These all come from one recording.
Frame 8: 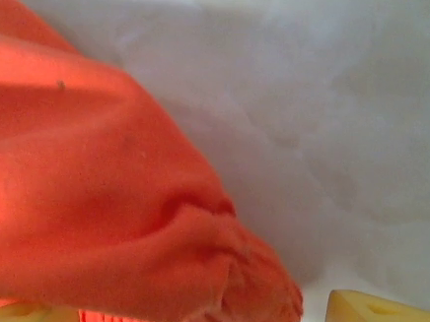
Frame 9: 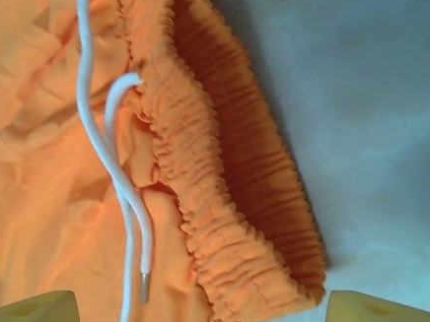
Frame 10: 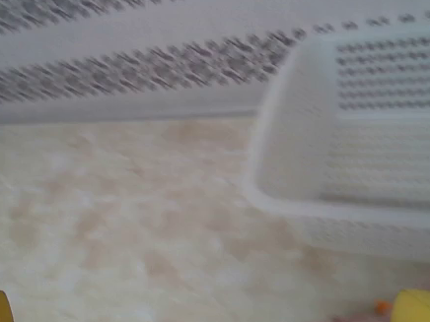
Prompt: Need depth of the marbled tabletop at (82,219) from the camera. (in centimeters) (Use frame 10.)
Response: 49.4 centimetres.

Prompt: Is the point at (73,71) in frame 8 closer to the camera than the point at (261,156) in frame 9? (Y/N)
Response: Y.

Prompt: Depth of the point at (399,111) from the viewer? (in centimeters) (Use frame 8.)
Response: 10.7 centimetres.

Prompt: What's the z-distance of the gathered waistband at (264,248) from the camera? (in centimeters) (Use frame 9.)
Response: 12.1 centimetres.

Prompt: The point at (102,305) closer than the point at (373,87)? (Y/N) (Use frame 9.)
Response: N.

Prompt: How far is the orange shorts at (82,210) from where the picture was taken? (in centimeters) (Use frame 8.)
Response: 8.0 centimetres.

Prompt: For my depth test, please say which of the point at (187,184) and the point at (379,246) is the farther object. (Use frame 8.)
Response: The point at (379,246).

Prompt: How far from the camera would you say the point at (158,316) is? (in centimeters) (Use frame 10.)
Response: 36.4 centimetres.

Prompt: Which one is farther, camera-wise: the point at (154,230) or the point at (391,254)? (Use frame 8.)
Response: The point at (391,254).

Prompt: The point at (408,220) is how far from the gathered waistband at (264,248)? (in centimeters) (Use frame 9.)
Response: 4.3 centimetres.

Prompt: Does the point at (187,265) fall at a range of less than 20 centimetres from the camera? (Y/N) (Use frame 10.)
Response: N.

